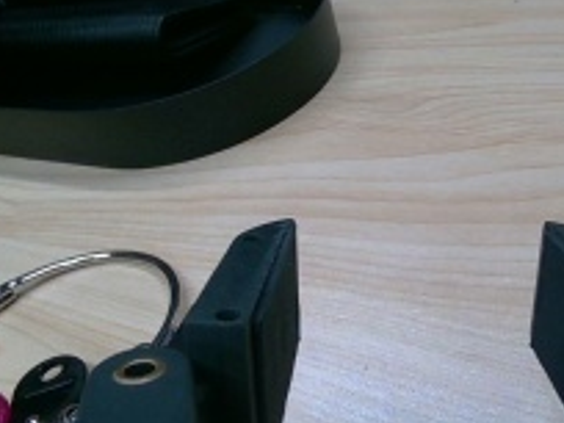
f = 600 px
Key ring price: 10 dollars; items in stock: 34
Query: dist the tray located at (117, 123) to the surface at (352, 228) (cm)? Just the number.
Result: 11.1
Query: Can you tell me which is farther away, the surface at (352, 228) or the surface at (192, 192)?
Result: surface at (192, 192)
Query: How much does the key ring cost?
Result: The key ring costs 10 dollars.
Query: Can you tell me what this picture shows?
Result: Two dark gripper fingers reach over a pale wood-grain surface, with a black rounded object at the top left and a wire loop with some dark tags at the lower left.
Query: does the surface at (70, 371) sit closer to the lens than the tray located at (117, 123) does
(yes/no)
Result: yes
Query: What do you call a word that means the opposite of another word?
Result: An antonym
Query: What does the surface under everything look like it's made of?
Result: It looks like light-coloured wood or a wood-look laminate.
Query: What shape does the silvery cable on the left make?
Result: A curved loop
